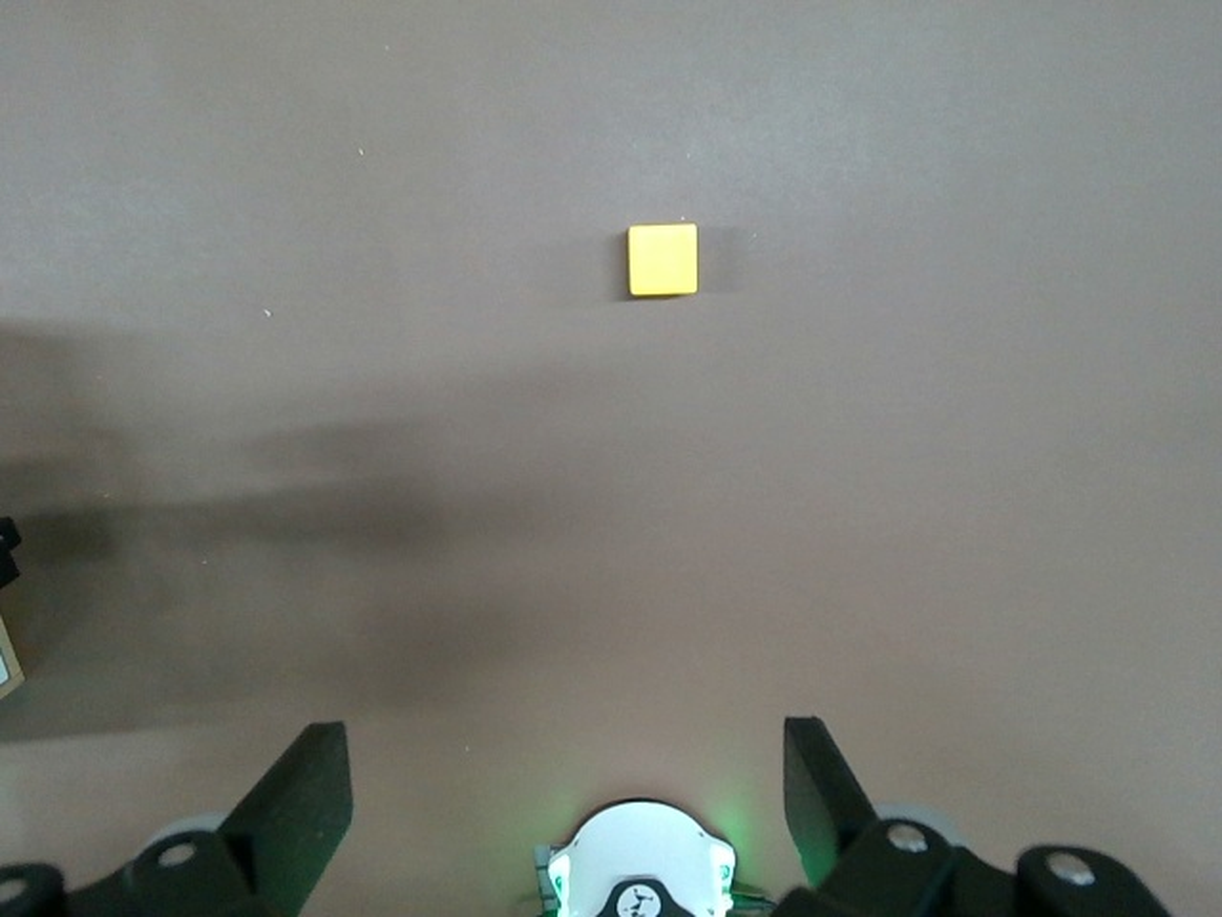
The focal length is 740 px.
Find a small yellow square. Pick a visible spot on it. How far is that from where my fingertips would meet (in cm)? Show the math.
Where the fingertips would meet: pixel (567, 730), depth ~ 16.4 cm
Small yellow square: pixel (659, 249), depth ~ 57.1 cm
Ahead = object depth - fingertip depth = 57.1 - 16.4 = 40.7 cm
Right of the fingertips ~ 4.5 cm
Down from the fingertips ~ -22.4 cm
Total distance = sqrt(ahead**2 + right**2 + down**2) = sqrt(40.7**2 + 4.5**2 + (-22.4)**2) = 46.7 cm
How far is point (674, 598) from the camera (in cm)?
67.3
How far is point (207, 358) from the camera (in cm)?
61.7
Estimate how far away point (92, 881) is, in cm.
77.2
